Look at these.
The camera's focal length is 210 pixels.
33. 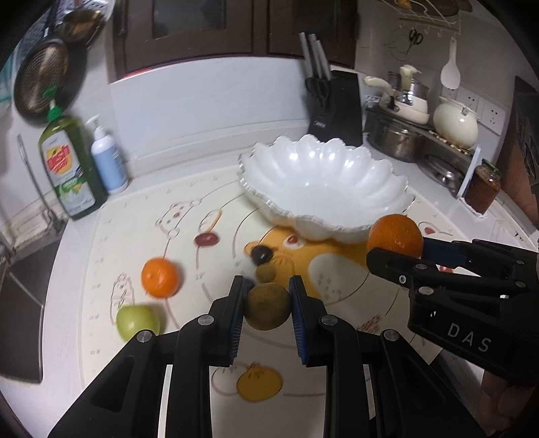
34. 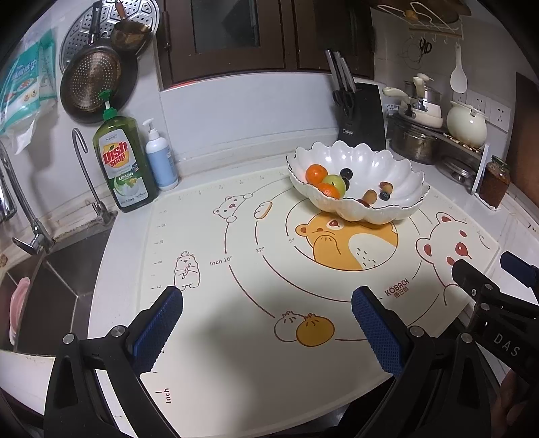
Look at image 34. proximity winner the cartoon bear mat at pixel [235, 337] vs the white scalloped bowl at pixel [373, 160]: the cartoon bear mat
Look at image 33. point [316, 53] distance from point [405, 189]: 36.1 centimetres
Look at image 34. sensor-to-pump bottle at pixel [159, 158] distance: 42.7 centimetres
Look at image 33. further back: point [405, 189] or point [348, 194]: point [348, 194]
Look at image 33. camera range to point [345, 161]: 39.8 centimetres
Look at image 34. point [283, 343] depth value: 19.7 centimetres
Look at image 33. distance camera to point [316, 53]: 33.9 centimetres
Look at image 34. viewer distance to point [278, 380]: 16.7 centimetres
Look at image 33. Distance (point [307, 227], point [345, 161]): 25.0 centimetres
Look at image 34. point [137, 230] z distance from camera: 37.0 centimetres
